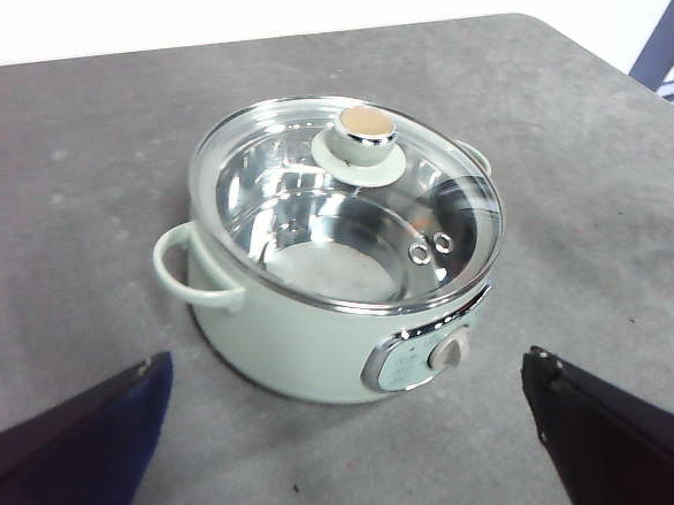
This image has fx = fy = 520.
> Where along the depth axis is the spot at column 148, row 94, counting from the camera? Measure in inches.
27 in
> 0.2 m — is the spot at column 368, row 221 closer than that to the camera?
No
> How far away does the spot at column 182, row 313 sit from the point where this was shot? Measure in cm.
46 cm
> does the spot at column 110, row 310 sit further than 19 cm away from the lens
Yes
